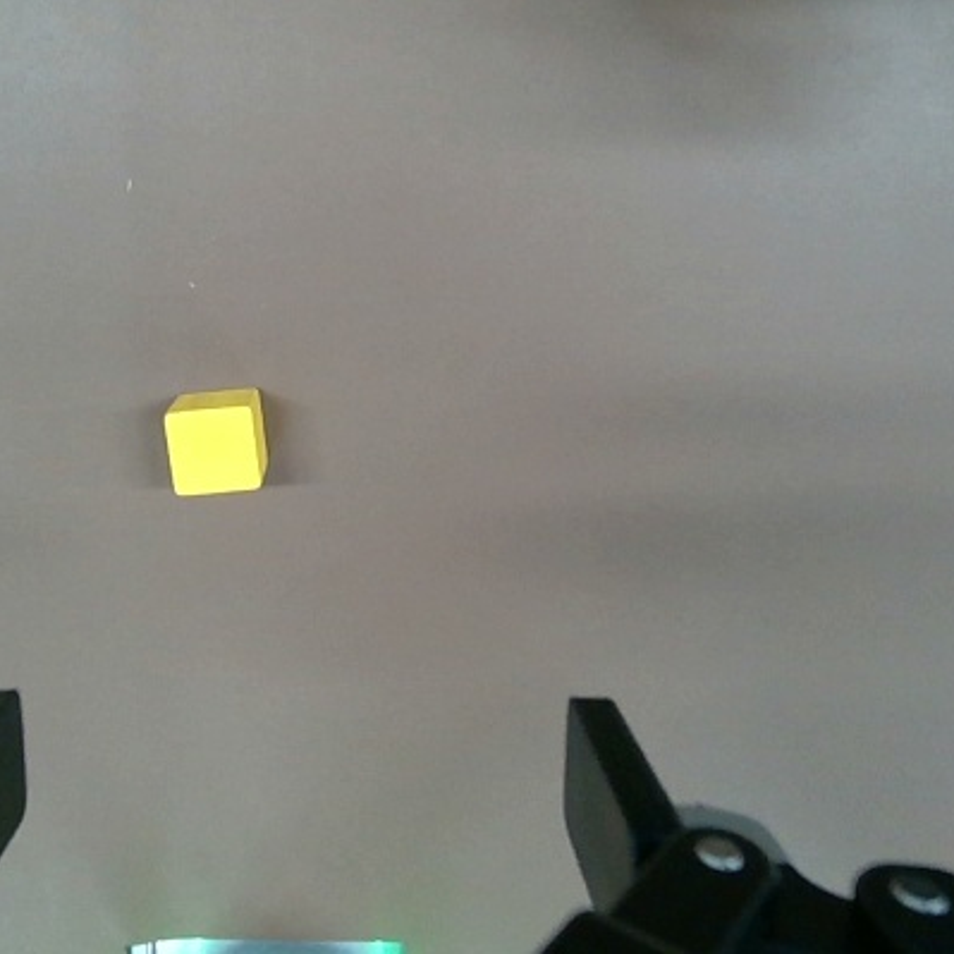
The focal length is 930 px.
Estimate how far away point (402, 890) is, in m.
0.65
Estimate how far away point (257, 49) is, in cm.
51.9
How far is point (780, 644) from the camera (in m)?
0.61
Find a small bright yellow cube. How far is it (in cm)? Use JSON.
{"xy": [218, 450], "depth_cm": 51.9}
